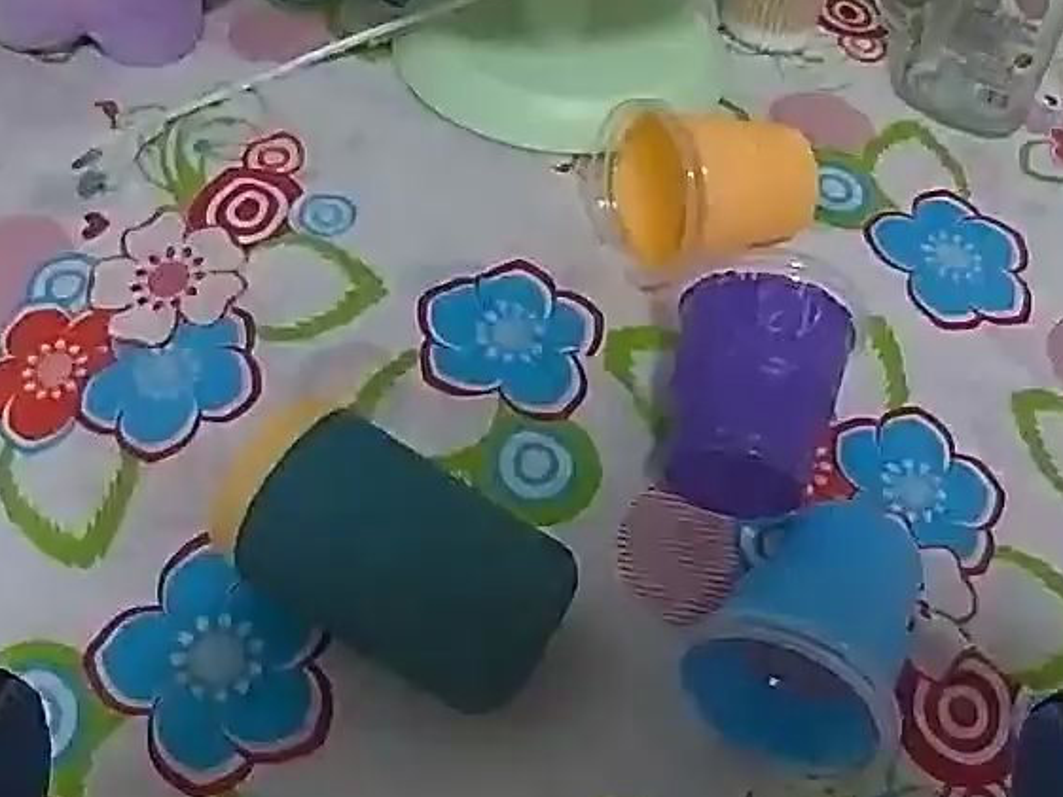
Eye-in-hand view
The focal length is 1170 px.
- From where this photo was taken, how far away is the blue cup at (779, 625)? No need to be exact.
- 324 millimetres
- What length does the blue cup at (779, 625) have? No need to be exact.
- 90 millimetres
